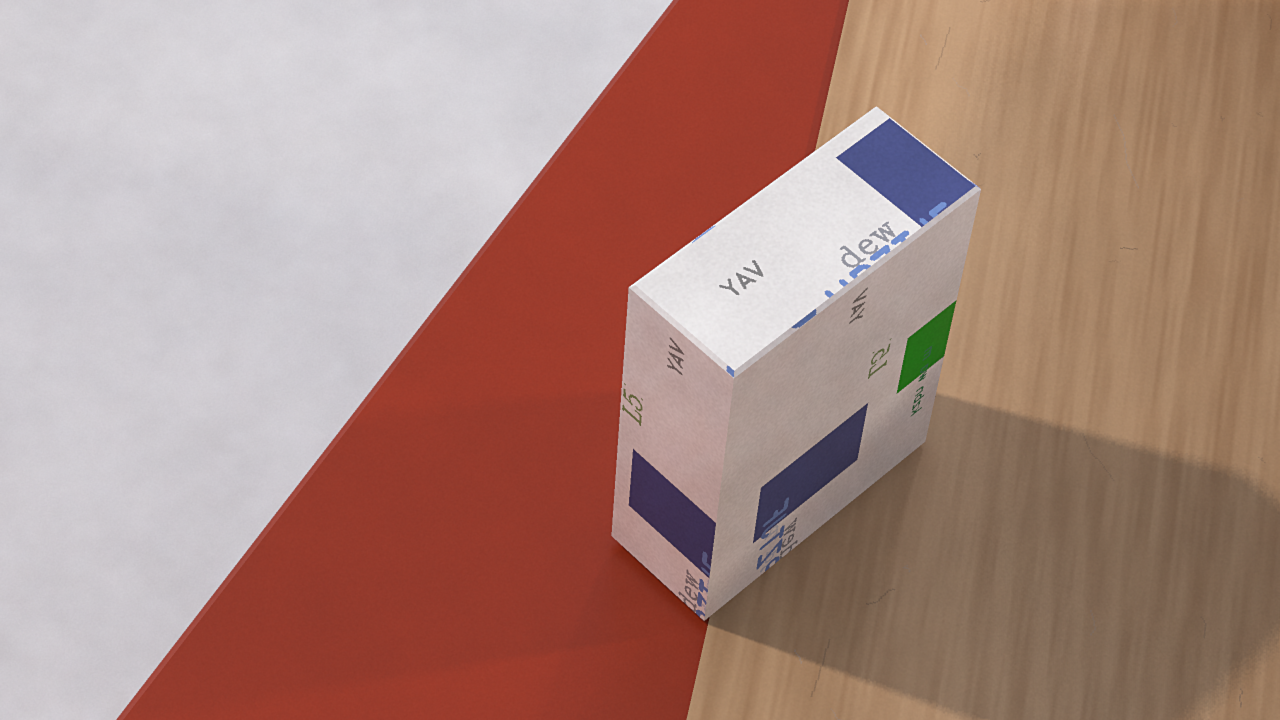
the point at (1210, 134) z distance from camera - 66.2 cm
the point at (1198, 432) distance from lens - 61.3 cm
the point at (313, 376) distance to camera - 149.2 cm
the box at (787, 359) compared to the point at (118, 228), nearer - The box at (787, 359)
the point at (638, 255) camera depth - 63.6 cm
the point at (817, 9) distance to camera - 68.1 cm
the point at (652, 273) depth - 52.5 cm
